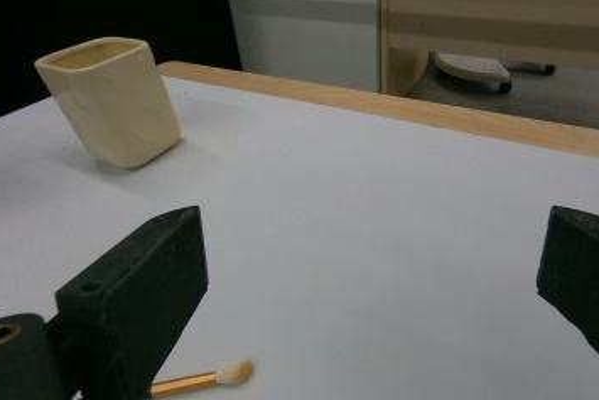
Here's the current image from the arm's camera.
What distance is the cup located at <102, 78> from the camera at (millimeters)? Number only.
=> 318
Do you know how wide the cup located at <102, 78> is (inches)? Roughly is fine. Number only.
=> 4
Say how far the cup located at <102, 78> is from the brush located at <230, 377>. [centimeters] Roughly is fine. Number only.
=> 28
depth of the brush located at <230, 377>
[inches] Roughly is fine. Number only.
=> 8
